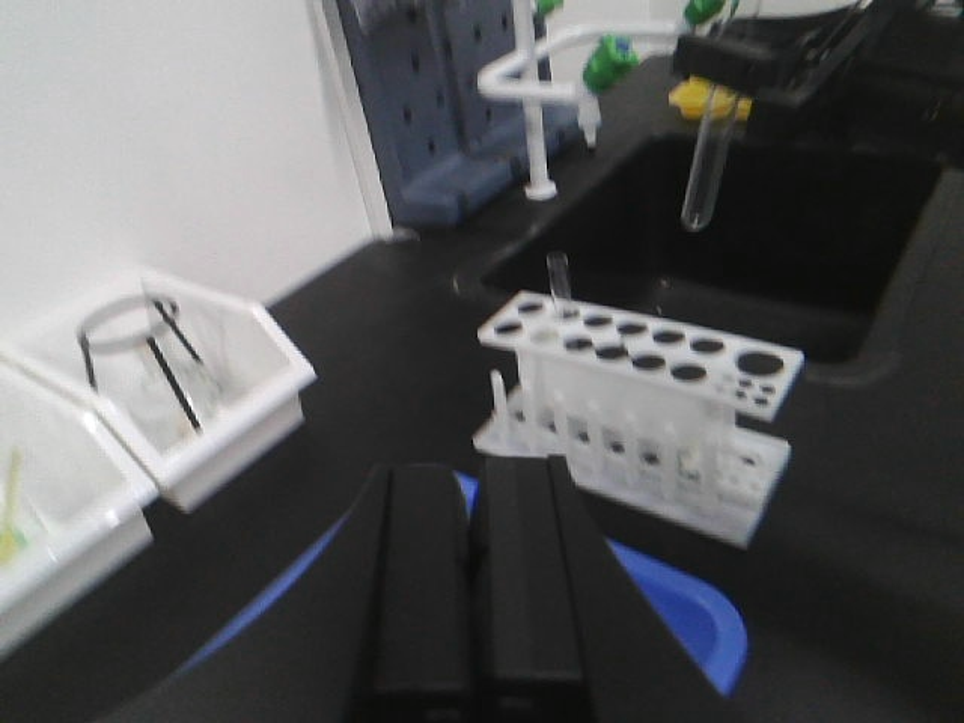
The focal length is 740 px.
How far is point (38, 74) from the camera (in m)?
0.641
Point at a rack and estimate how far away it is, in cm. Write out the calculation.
Position in the image: (648, 407)
Edges: (521, 386), (788, 453)
Size in the image = √((788 - 521)² + (453 - 386)²) = 275 px
Real size ≈ 20.1 cm
Depth = focal length × real size / size in the image = 740 × 20.1 / 275 = 54.1 cm
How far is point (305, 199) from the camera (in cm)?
90.2
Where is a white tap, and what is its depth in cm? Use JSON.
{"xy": [543, 91], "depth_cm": 80.4}
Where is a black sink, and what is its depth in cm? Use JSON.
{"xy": [784, 226], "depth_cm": 106.0}
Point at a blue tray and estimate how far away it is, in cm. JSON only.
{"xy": [678, 603], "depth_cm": 43.8}
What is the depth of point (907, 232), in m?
0.960
